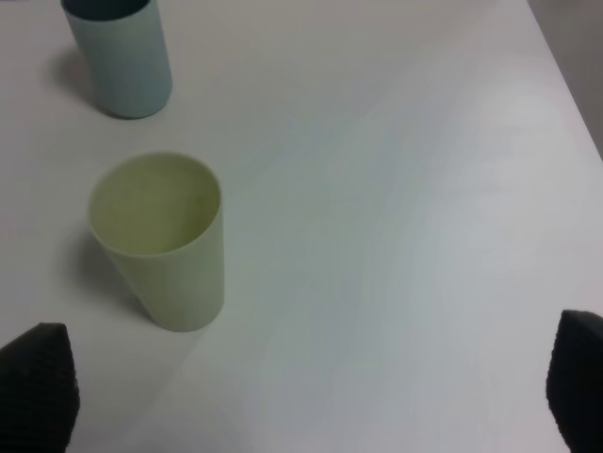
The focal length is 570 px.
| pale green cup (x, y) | (161, 241) |
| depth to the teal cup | 44.4 cm |
